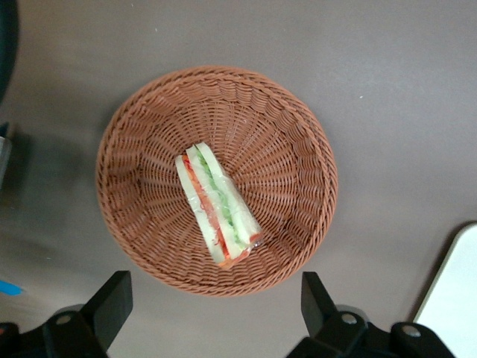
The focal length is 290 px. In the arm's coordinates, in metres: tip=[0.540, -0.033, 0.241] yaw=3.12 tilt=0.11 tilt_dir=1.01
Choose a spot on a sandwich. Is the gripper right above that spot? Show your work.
Sandwich: at (215, 206)
Spot straight below the gripper: (238, 187)
Error right in the image ≈ -0.023 m
Error up in the image ≈ -0.011 m
Image right, in the arm's axes = (cos(yaw), sin(yaw)) = (cos(3.12), sin(3.12)) = (-1.000, 0.022)
Image up, in the arm's axes = (-sin(yaw), cos(yaw)) = (-0.022, -1.000)
Move = error right × image right + error up × image up = -0.023 × (-1.000, 0.022) + (-0.011) × (-0.022, -1.000) = (0.023, 0.010) m
Target = tip + move = (0.540, -0.033) + (0.023, 0.010) = (0.563, -0.023) m
Distance to move = √(0.023² + 0.010²) = 0.025 m
Lined up (within 0.02 m)? 0.025 ≥ 0.02, so no
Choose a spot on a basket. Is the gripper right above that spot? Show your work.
Basket: at (141, 133)
Spot straight below the gripper: (238, 187)
Error right in the image ≈ -0.124 m
Error up in the image ≈ 0.060 m
Image right, in the arm's axes = (cos(yaw), sin(yaw)) = (cos(3.12), sin(3.12)) = (-1.000, 0.022)
Image up, in the arm's axes = (-sin(yaw), cos(yaw)) = (-0.022, -1.000)
Move = error right × image right + error up × image up = -0.124 × (-1.000, 0.022) + 0.060 × (-0.022, -1.000) = (0.123, -0.063) m
Target = tip + move = (0.540, -0.033) + (0.123, -0.063) = (0.663, -0.096) m
Distance to move = √(0.123² + (-0.063)²) = 0.138 m
Lined up (within 0.02 m)? 0.138 ≥ 0.02, so no
